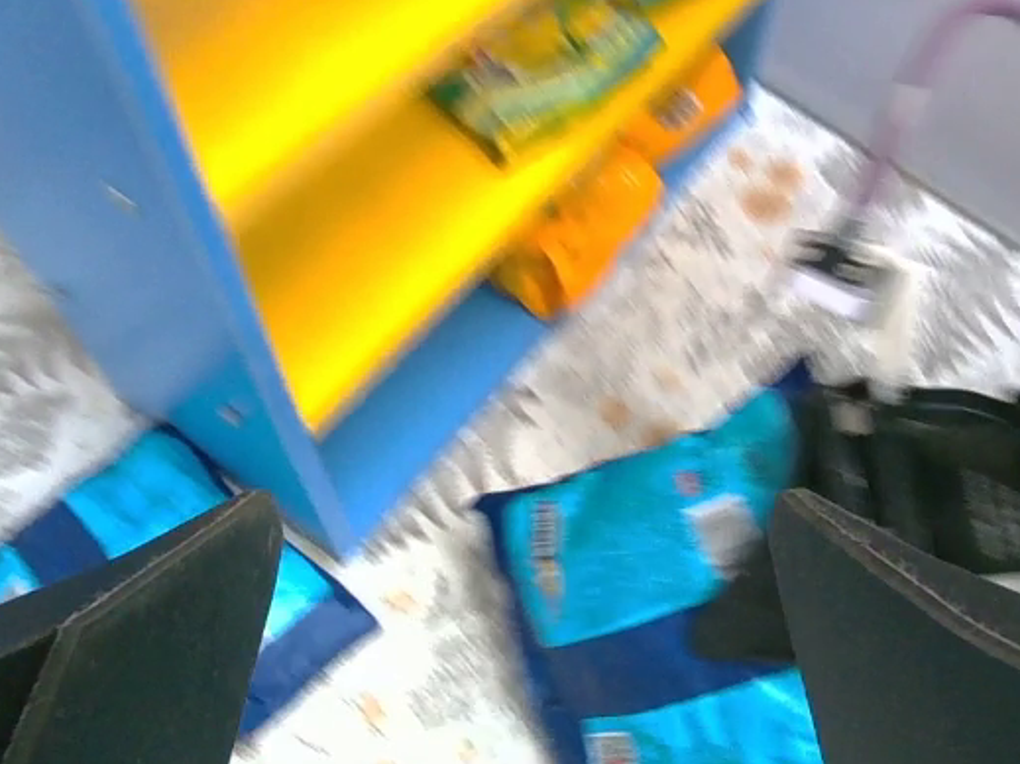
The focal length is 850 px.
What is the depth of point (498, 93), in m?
0.474
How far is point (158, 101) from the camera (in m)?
0.231
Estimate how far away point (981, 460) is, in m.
0.274
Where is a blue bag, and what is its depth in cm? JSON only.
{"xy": [160, 486], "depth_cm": 47.4}
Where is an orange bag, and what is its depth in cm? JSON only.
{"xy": [553, 270], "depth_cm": 54.8}
